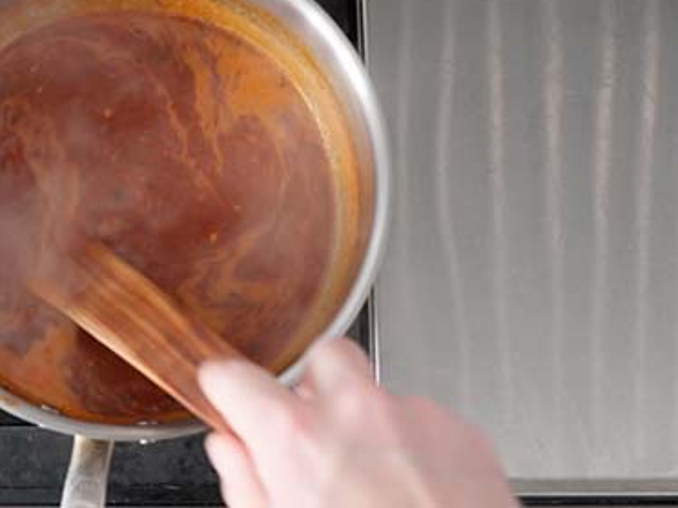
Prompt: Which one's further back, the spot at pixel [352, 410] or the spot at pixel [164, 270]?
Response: The spot at pixel [164, 270]

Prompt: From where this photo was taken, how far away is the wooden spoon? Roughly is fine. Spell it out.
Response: Eight hundred twenty-eight millimetres

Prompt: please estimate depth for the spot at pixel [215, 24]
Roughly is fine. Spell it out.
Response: Nine hundred twenty-six millimetres

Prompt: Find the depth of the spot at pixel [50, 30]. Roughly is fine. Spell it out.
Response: Nine hundred eighteen millimetres

